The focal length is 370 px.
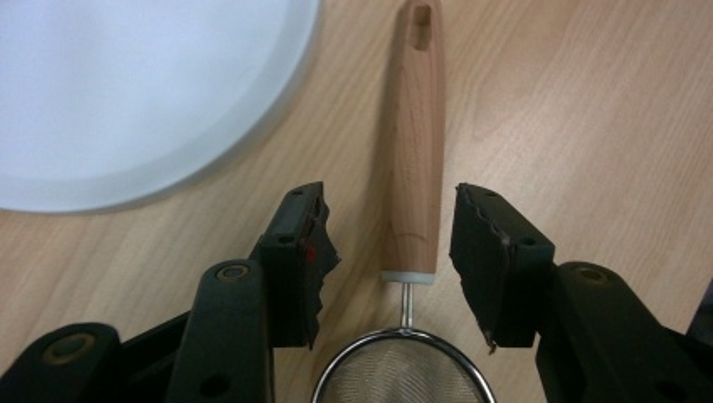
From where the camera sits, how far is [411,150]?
142 mm

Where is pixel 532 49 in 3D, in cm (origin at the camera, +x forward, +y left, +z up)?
(17.0, -8.2, 7.1)

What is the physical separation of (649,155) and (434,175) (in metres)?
0.110

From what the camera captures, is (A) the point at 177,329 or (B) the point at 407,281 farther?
(B) the point at 407,281

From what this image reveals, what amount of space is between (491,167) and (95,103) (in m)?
0.171

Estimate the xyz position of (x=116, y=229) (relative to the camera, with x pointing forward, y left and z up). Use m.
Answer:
(0.155, 0.102, -0.012)

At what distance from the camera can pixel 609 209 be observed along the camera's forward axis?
0.540 feet

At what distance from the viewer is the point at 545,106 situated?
0.167 meters

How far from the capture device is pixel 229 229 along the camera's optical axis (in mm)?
157

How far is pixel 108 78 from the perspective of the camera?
15.0cm

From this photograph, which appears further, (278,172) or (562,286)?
(278,172)

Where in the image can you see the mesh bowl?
[404, 373]

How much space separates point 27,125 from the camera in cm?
14.6

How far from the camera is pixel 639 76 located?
0.561ft

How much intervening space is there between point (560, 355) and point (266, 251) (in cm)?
5.9

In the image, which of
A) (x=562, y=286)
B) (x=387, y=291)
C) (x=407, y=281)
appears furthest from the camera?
(x=387, y=291)

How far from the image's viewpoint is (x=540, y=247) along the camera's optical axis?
72 mm

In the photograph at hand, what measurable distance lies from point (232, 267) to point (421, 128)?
0.314ft
